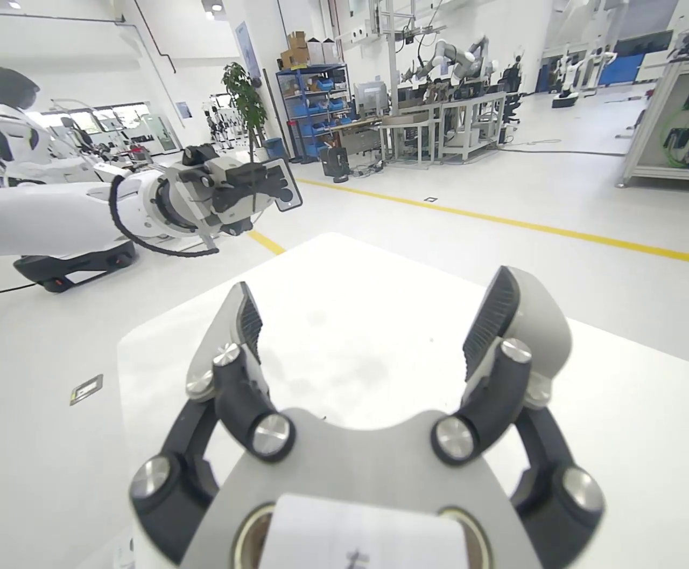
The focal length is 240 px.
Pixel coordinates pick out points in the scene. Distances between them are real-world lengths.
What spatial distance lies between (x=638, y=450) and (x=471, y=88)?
14.221 ft

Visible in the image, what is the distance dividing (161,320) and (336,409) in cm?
47.7

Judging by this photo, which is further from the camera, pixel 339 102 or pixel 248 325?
pixel 339 102

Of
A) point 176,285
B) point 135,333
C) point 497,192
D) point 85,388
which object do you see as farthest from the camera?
point 497,192

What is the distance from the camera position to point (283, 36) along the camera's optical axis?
12.876 ft

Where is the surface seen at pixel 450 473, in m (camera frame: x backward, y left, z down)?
(-0.050, -0.018, 0.044)

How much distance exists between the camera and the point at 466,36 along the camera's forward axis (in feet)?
14.604

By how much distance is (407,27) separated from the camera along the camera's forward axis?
3.452m

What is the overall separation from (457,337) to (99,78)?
7.749 metres

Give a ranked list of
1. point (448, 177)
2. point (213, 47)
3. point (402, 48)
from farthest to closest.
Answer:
1. point (213, 47)
2. point (402, 48)
3. point (448, 177)

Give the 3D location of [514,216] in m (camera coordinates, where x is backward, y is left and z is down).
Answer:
(-2.070, -1.296, -0.427)

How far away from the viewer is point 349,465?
0.172ft

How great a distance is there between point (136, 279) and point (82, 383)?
1036 mm

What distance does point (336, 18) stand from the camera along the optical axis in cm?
558.0

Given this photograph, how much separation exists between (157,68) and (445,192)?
261.70 inches

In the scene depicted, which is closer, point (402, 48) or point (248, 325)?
point (248, 325)

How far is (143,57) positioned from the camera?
4.915m

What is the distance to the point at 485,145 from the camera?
4008mm

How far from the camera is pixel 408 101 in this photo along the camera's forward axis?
3.819m

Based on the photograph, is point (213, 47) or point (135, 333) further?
point (213, 47)

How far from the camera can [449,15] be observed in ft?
14.192

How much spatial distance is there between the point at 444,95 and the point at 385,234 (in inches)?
112.90

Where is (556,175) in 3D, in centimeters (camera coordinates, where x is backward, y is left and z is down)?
(-267.2, -213.5, -100.5)
